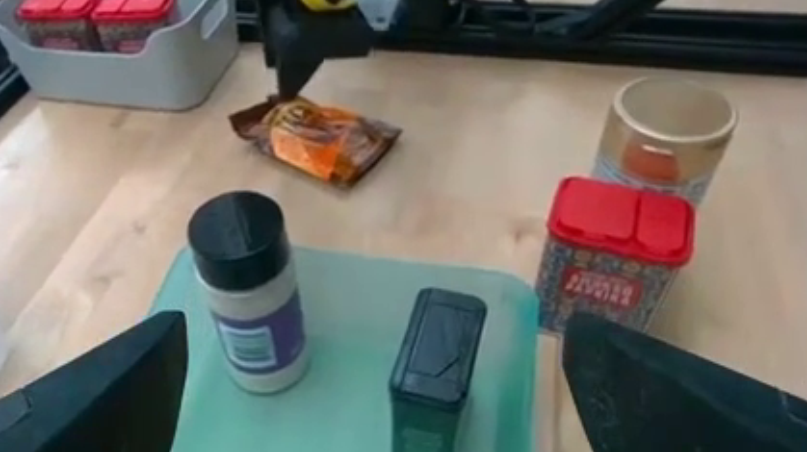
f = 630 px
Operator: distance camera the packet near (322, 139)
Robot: 45.9 cm.
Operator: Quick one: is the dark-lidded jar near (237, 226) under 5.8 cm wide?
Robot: Yes.
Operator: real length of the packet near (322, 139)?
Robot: 12.7 cm.
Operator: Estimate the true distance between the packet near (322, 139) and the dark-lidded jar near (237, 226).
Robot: 19.6 cm.
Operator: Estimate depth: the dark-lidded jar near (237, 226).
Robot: 27.9 cm.
